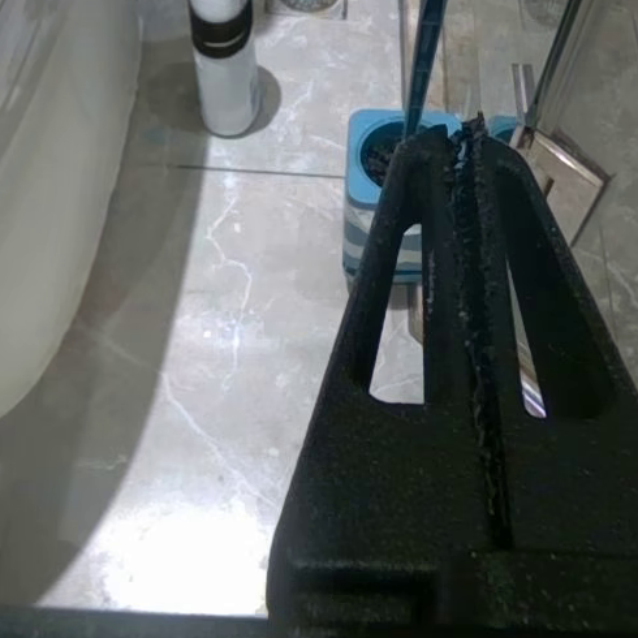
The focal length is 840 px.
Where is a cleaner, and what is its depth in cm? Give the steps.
Position in the image: (221, 22)
Edge pixels: (191, 19), (253, 13)
Apparent size = √((253 − 191)² + (19 − 13)²) = 62 px
Real size ≈ 5.6 cm
Distance from the camera = focal length × real size / apparent size = 840 × 5.6 / 62 = 75.9 cm
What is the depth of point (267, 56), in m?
0.957
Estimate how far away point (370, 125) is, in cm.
70.5
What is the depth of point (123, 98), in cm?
90.1
